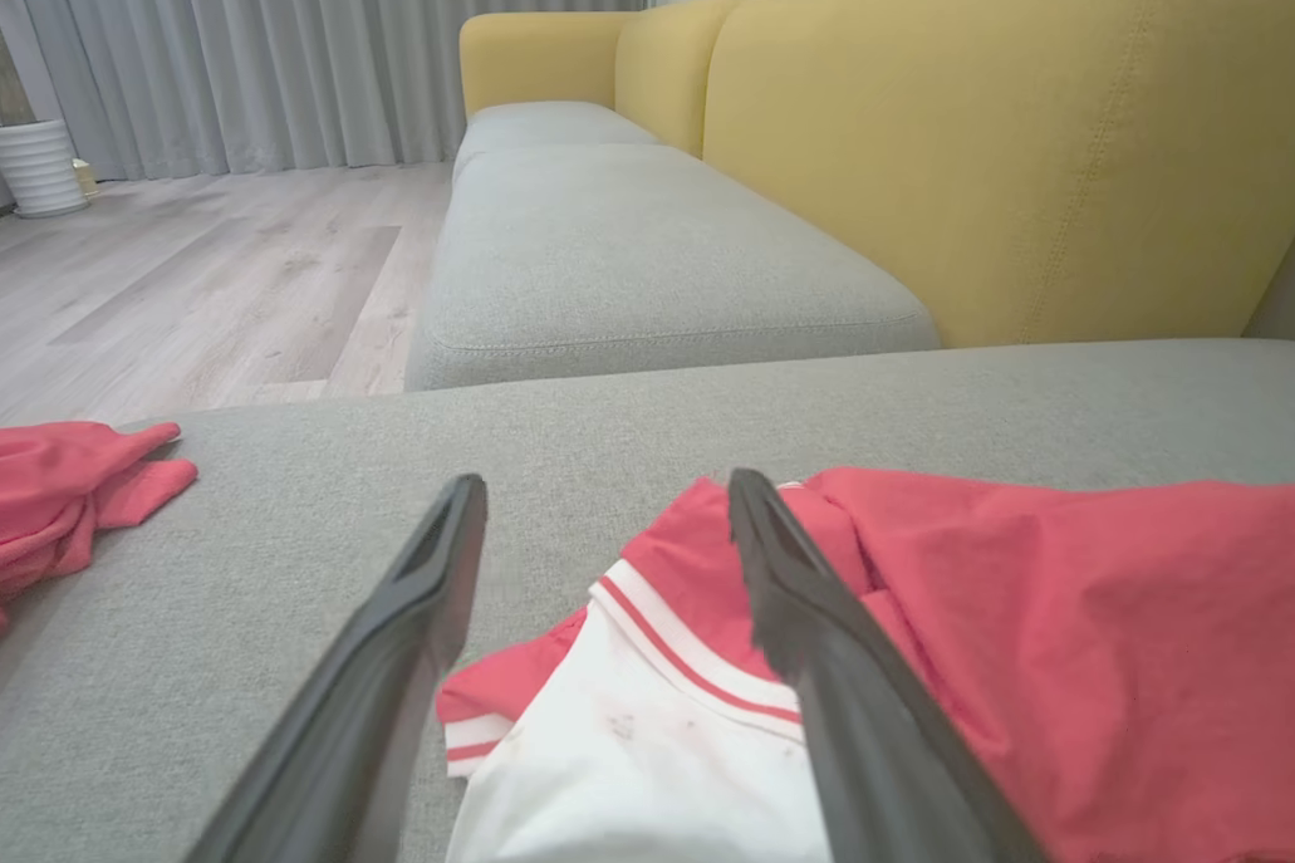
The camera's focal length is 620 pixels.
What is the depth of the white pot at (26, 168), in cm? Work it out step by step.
Physical size: about 28.6 cm
Edges: (2, 176), (72, 156)
Apparent size = sqrt((72 - 2)^2 + (176 - 156)^2) = 73 px
Depth = focal length * physical size / apparent size = 620 * 28.6 / 73 = 242.9 cm
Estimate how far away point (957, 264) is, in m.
0.668
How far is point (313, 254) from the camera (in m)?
1.973
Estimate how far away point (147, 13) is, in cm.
290.3
